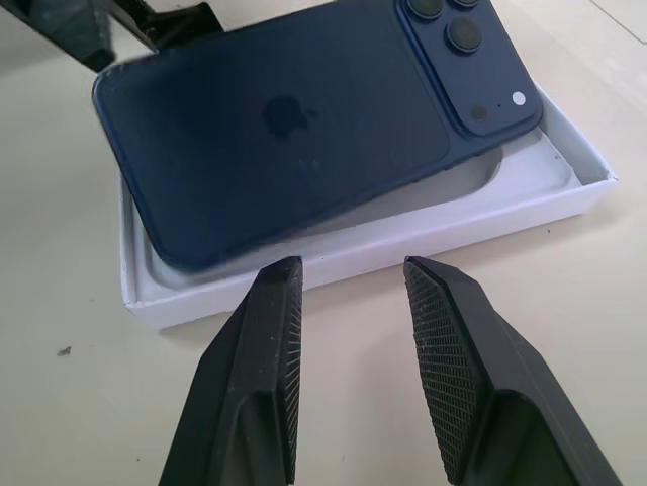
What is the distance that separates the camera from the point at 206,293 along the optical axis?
130 millimetres

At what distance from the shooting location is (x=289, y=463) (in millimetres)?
66

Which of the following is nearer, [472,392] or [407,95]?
[472,392]

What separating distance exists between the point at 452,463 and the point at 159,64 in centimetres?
15.1

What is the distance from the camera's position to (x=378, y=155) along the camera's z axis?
14.6 centimetres

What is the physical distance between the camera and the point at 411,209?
16.2cm

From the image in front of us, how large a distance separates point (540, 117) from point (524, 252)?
0.191 feet

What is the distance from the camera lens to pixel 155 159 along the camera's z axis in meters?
0.137

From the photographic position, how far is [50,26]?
0.135 m

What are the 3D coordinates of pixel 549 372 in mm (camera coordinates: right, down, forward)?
(35, 20, 61)

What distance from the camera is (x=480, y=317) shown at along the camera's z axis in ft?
0.222

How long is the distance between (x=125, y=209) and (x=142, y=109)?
0.036 meters

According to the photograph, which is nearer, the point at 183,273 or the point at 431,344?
the point at 431,344

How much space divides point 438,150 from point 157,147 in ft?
0.334

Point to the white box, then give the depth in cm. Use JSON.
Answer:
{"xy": [408, 238], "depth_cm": 13.4}

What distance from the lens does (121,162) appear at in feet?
0.445

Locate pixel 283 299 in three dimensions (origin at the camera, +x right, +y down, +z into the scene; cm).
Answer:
(-0.6, 1.0, 7.4)

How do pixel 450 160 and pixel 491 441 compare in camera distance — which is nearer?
pixel 491 441
